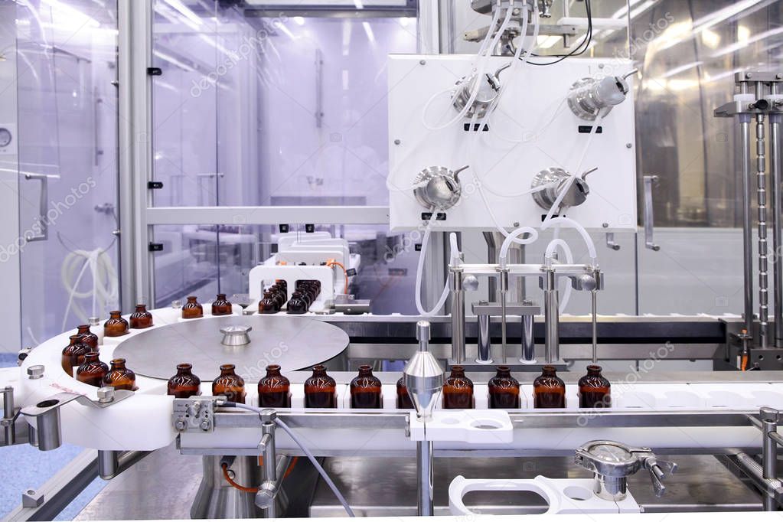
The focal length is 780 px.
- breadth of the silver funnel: 40 millimetres
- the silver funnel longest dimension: 98 millimetres
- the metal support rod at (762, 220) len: 471 millimetres
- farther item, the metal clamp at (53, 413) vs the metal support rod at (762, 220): the metal support rod
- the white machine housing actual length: 401 millimetres
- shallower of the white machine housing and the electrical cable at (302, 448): the electrical cable
